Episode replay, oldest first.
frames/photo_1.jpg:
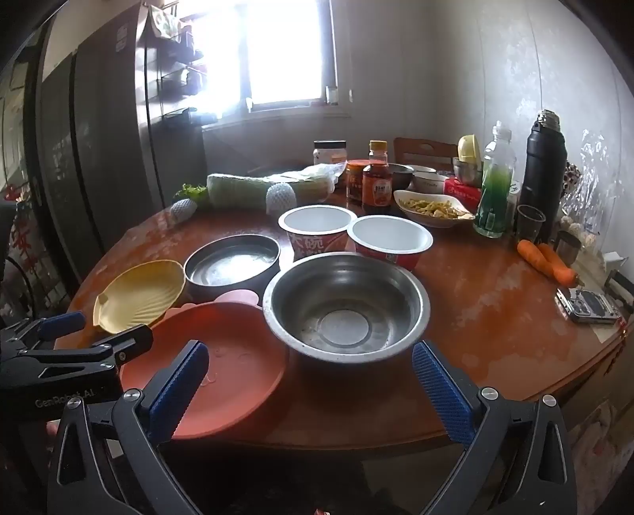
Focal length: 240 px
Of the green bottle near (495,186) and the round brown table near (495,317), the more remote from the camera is the green bottle.
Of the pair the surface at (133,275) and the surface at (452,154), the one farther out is the surface at (452,154).
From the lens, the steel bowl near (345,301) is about 26 centimetres away.
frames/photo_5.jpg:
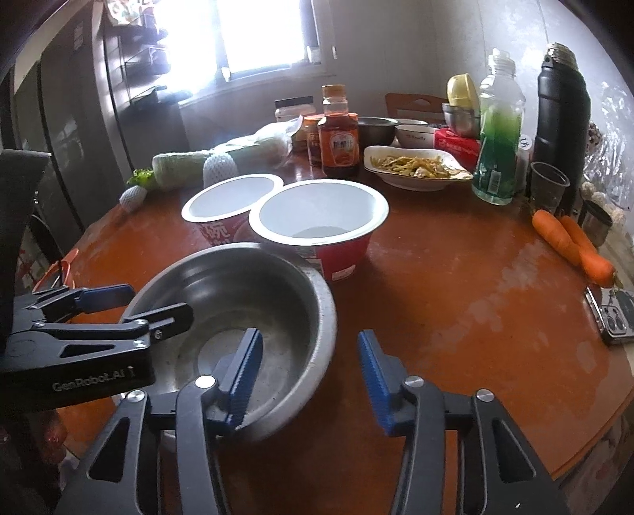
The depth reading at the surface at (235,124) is 118 centimetres.
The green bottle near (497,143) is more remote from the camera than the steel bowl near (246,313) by 5 centimetres.
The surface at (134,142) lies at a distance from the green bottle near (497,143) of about 121 centimetres.
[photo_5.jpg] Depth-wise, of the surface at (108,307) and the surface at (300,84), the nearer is the surface at (108,307).
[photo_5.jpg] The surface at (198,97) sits 104 centimetres from the camera.
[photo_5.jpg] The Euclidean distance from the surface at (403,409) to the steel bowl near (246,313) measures 13 centimetres.
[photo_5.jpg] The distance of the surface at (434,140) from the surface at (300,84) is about 107 centimetres.
